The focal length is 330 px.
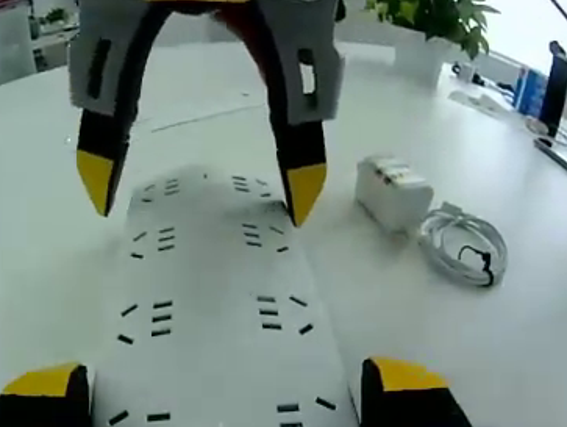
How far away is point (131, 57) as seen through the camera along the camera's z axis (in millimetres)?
115

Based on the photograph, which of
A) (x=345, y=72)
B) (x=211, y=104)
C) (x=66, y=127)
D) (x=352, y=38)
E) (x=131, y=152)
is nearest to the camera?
(x=131, y=152)

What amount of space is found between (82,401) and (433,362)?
0.502 ft

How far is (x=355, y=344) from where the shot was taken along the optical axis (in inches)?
5.84

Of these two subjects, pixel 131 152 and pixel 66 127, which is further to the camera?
pixel 66 127

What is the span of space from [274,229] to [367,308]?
6.6 cm

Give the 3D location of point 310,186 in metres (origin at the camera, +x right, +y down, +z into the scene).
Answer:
(0.014, -0.013, 0.167)

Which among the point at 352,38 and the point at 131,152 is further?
the point at 352,38

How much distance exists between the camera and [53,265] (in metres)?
0.159

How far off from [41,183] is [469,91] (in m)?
1.015

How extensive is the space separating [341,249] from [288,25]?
133mm

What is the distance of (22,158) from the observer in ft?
0.840

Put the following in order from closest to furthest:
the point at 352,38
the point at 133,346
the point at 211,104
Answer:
the point at 133,346 < the point at 211,104 < the point at 352,38

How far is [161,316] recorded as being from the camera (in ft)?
0.346

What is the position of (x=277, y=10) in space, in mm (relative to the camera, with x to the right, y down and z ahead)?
(1, -80, 114)

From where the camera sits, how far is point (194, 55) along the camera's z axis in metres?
0.708

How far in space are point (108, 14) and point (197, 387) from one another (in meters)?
0.138

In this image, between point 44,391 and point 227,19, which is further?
point 227,19

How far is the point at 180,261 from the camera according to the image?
0.441 feet

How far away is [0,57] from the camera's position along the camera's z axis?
59.1 centimetres

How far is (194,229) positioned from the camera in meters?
0.149

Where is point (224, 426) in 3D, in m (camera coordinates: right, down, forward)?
(-0.014, 0.059, 0.078)

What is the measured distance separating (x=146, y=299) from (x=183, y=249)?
0.033 m
